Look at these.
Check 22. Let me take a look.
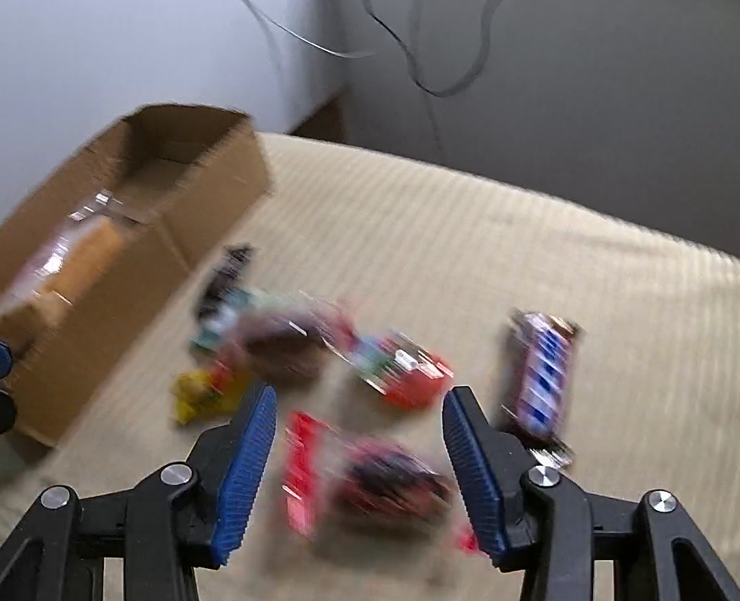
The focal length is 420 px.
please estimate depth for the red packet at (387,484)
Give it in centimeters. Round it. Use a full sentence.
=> From where the picture was taken, the red packet at (387,484) is about 15 cm away.
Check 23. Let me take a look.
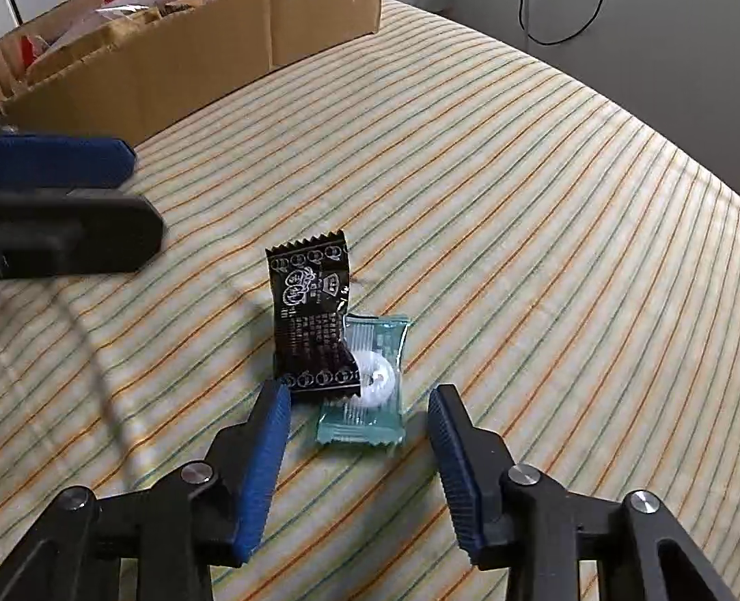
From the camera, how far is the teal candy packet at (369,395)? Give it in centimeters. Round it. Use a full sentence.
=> The teal candy packet at (369,395) is at a depth of 12 cm.
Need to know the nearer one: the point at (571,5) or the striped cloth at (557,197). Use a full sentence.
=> From the camera's viewpoint, the closer of the point at (571,5) and the striped cloth at (557,197) is the striped cloth at (557,197).
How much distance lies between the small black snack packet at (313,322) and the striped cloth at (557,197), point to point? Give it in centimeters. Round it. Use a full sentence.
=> Measured point to point, the small black snack packet at (313,322) and the striped cloth at (557,197) are 13 cm apart.
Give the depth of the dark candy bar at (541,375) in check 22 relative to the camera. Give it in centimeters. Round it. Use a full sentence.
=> The distance from the camera to the dark candy bar at (541,375) in check 22 is 18 cm.
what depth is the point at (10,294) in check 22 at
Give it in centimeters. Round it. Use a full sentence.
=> The distance between the camera and the point at (10,294) in check 22 comes out to 20 cm.
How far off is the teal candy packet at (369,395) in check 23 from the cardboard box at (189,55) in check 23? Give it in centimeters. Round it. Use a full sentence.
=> A straight line from the cardboard box at (189,55) in check 23 to the teal candy packet at (369,395) in check 23 would be 18 cm long.
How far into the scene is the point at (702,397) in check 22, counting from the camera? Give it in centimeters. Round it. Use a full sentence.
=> The point at (702,397) in check 22 lies at roughly 17 cm from the camera.
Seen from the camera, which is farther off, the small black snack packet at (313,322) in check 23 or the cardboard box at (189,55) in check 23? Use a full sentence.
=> Ranking the small black snack packet at (313,322) in check 23 and the cardboard box at (189,55) in check 23 by depth, the farther comes out as the cardboard box.
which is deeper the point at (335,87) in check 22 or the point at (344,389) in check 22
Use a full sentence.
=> From the camera's viewpoint, the farther of the point at (335,87) in check 22 and the point at (344,389) in check 22 is the point at (335,87) in check 22.
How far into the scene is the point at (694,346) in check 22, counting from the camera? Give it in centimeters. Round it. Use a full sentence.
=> The point at (694,346) in check 22 has a depth from the camera of 19 cm.
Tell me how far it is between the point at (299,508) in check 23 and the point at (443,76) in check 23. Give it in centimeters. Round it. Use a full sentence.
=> The point at (299,508) in check 23 and the point at (443,76) in check 23 sit about 23 cm from each other.
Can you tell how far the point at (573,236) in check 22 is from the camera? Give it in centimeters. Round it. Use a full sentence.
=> The camera is separated from the point at (573,236) in check 22 by 24 cm.
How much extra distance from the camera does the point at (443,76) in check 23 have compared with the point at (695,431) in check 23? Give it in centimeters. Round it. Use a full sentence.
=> The point at (443,76) in check 23 is farther from the camera than the point at (695,431) in check 23 by 10 cm.
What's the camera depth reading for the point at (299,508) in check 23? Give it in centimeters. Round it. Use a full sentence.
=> The range from the camera to the point at (299,508) in check 23 is 11 cm.
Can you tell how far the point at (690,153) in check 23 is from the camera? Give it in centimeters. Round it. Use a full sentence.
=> The estimated depth of the point at (690,153) in check 23 from the camera is 44 cm.
